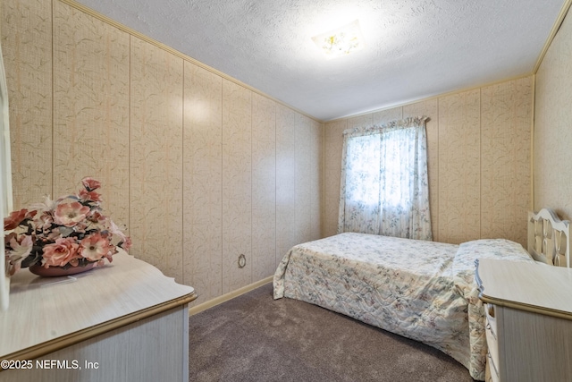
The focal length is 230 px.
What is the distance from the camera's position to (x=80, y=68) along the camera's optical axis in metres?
1.56

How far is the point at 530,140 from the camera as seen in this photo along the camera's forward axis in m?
2.41

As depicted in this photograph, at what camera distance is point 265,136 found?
292 centimetres

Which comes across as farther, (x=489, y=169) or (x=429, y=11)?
(x=489, y=169)

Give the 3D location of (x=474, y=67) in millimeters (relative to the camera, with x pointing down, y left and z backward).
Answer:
(-1216, -1855, -2270)

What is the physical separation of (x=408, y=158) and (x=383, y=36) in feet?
5.70

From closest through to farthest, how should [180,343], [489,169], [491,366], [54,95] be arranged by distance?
[180,343] < [491,366] < [54,95] < [489,169]

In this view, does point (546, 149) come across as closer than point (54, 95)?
No

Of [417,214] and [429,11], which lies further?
[417,214]

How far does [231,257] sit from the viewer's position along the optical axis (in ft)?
8.20

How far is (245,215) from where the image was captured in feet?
8.69

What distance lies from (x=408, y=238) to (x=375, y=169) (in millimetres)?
1046

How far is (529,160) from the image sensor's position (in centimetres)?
243

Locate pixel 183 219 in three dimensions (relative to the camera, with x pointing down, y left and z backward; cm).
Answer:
(26, 93, -210)

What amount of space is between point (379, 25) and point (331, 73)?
720 millimetres

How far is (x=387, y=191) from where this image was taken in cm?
325

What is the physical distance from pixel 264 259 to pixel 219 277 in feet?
2.14

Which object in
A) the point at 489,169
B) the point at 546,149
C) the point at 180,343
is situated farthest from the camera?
the point at 489,169

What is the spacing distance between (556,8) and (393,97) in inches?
57.9

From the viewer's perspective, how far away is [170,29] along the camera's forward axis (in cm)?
177

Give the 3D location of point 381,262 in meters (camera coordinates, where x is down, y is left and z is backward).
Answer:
(0.65, -0.86, -2.09)

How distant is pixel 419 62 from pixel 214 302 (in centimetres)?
307

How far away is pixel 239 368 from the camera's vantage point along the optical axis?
5.02 ft
